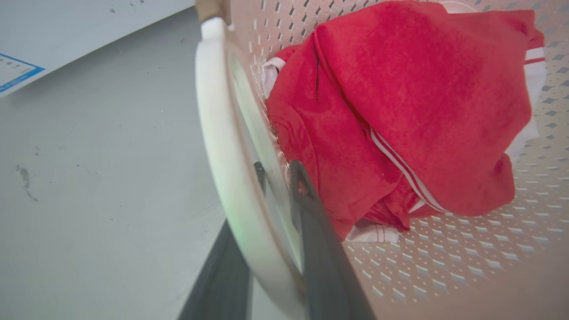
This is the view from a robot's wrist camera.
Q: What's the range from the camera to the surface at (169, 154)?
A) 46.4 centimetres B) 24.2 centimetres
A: B
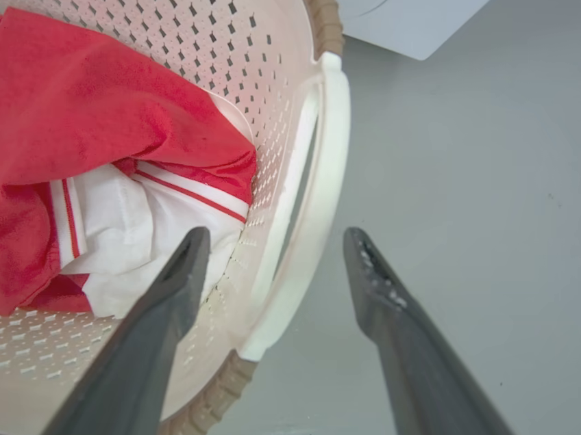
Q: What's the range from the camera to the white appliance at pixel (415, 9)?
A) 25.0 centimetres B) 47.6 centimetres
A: A
